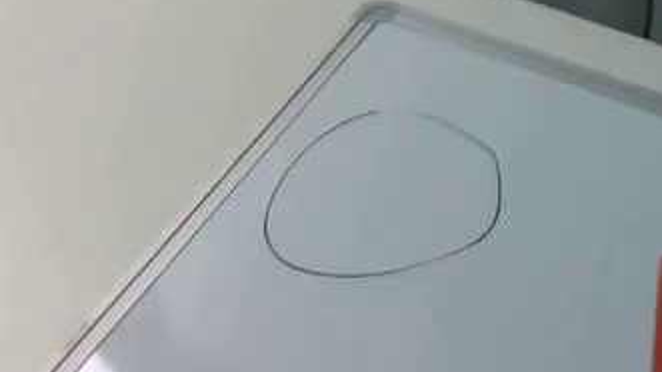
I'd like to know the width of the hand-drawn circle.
5.1 inches
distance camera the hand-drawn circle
27.1 inches
